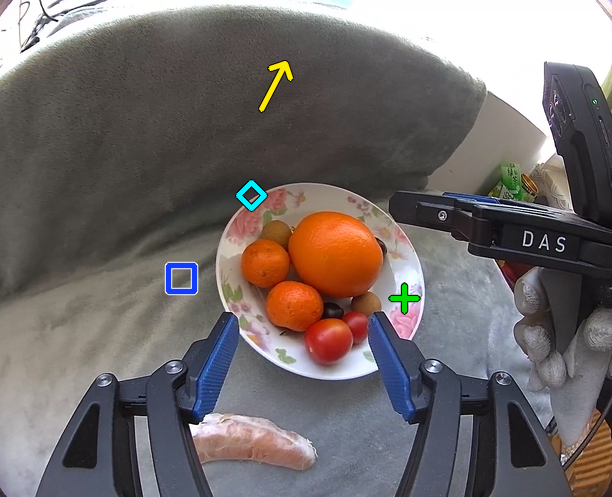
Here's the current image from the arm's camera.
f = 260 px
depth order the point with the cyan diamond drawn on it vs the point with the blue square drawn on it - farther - the point with the cyan diamond drawn on it
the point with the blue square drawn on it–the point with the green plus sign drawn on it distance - 7.5 in
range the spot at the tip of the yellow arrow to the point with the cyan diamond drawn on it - 5.0 in
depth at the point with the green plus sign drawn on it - 8.3 in
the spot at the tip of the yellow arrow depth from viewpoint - 5.5 in
